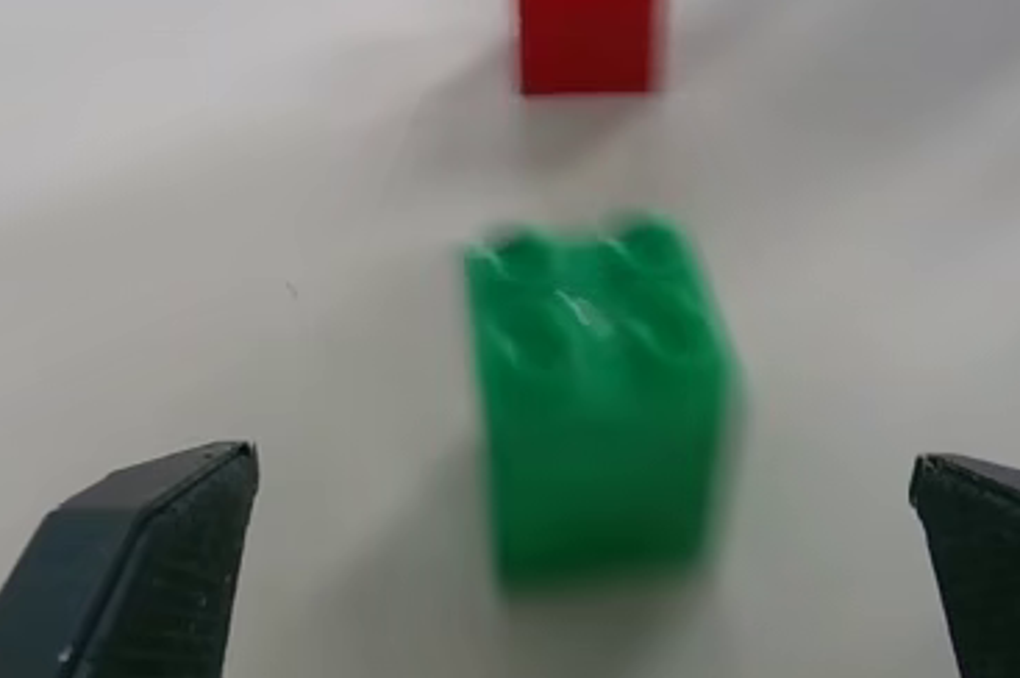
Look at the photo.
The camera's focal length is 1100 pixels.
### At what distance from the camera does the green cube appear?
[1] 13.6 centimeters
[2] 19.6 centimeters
[1] 13.6 centimeters

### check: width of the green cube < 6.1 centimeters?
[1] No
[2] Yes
[2] Yes

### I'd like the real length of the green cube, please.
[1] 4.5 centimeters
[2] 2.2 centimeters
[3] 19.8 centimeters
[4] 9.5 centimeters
[1] 4.5 centimeters

